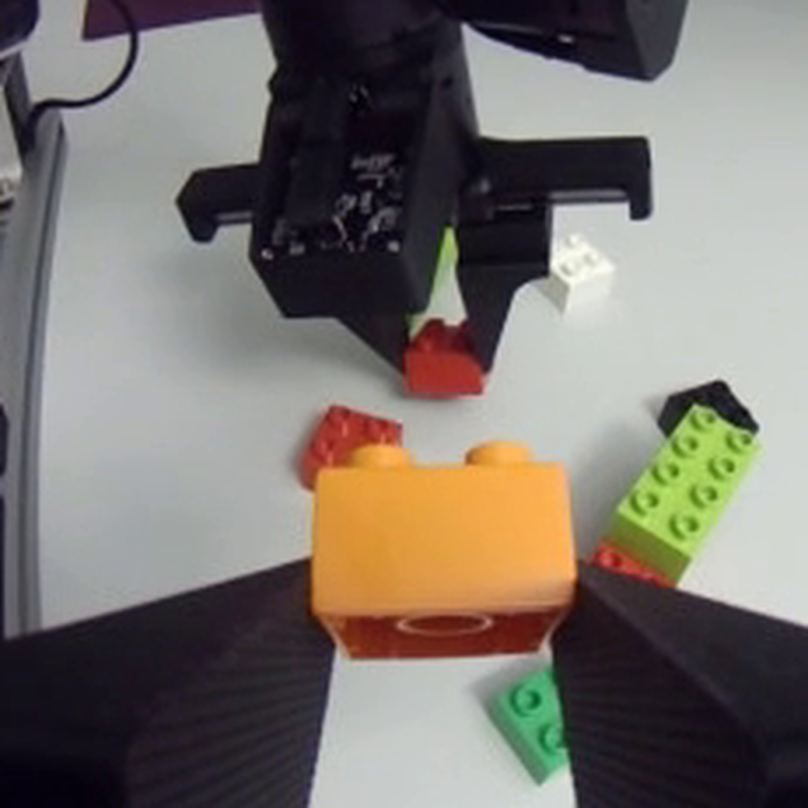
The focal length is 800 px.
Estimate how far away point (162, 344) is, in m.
0.362
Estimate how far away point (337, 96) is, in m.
0.198
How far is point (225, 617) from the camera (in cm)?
7.3
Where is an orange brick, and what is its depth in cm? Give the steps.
Pixel: (442, 543)
Endpoints: (313, 550), (575, 550)
Size in pixels = 575 - 313 = 262 px
Actual size ≈ 3.3 cm
Distance = focal length × actual size / size in pixels = 800 × 3.3 / 262 = 10.1 cm
